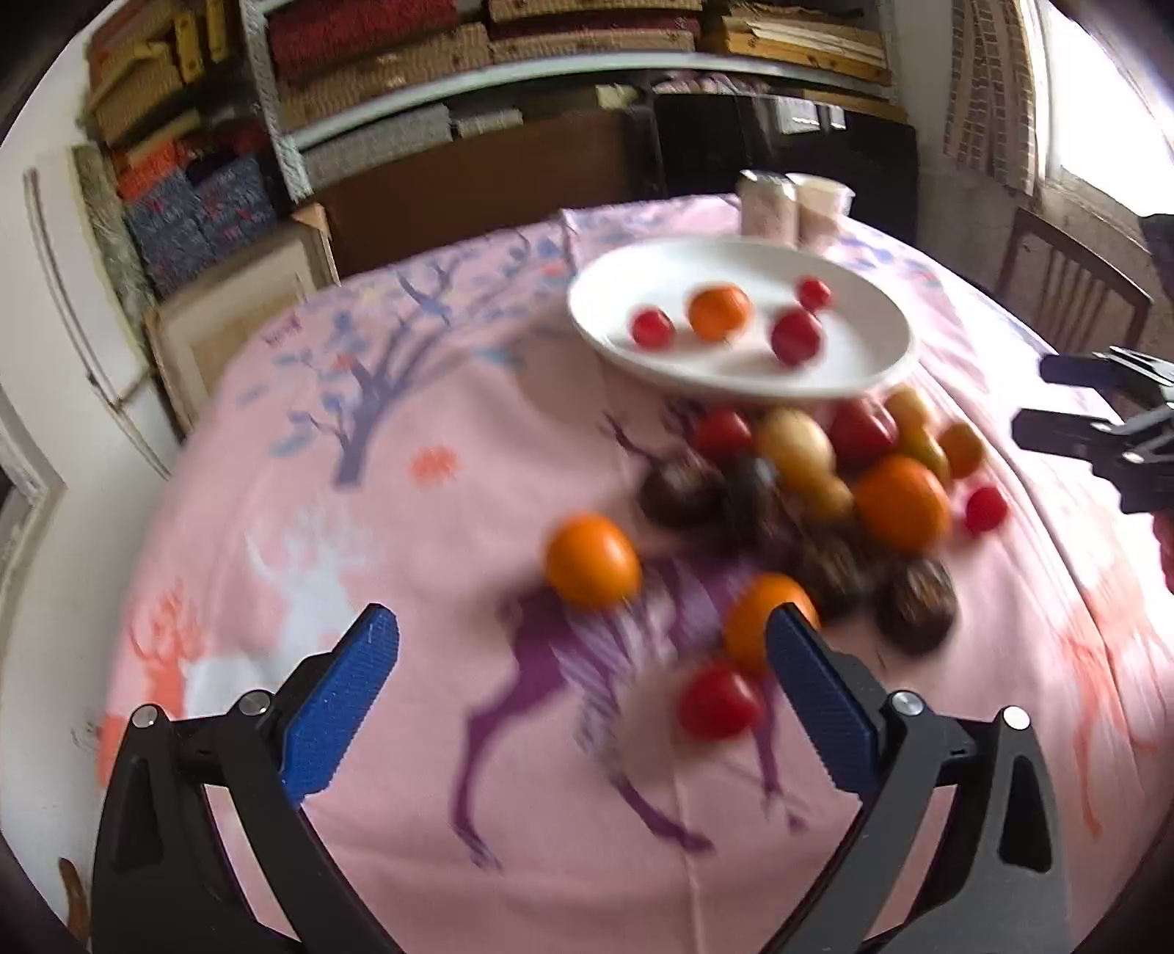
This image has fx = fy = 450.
- Would taping a card over the right half of the image leave the white plate @ x=866, y=352 mostly uncovered?
= no
- Nudging the white plate @ x=866, y=352 so it sits further from the image's vertical centre line means moving it which way, left or right?
= right
